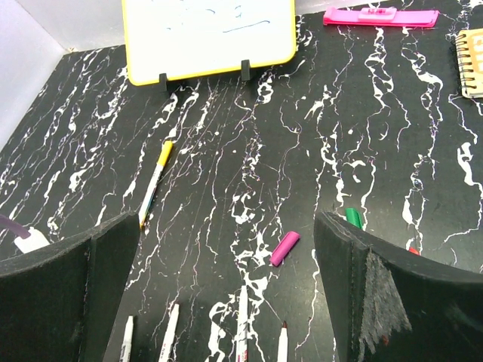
Looking at the gripper, is the yellow-framed whiteboard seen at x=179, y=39 off to its left or its right? Reply in plain English.
=> The yellow-framed whiteboard? left.
Along the approach direction, how far must the gripper still advance to reach the yellow cap seen at x=168, y=145 in cm? Roughly is fine. Reply in plain English.
=> The yellow cap seen at x=168, y=145 is 25 cm ahead.
What depth does the camera see the white pen seen at x=168, y=339 at in cm? Roughly is fine. Reply in plain English.
=> I'd say 31 cm.
